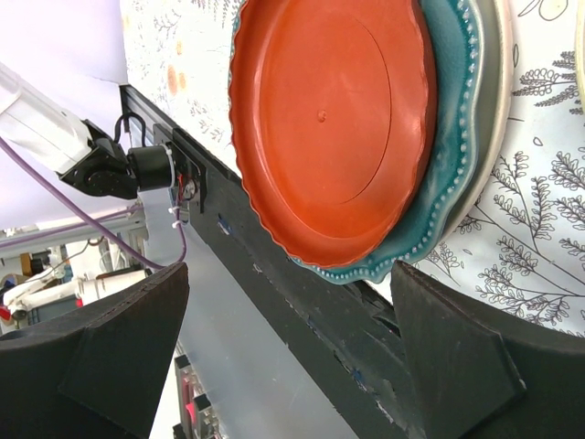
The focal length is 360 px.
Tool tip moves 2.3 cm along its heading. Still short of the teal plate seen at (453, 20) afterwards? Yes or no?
Yes.
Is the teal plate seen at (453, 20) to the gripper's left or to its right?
right
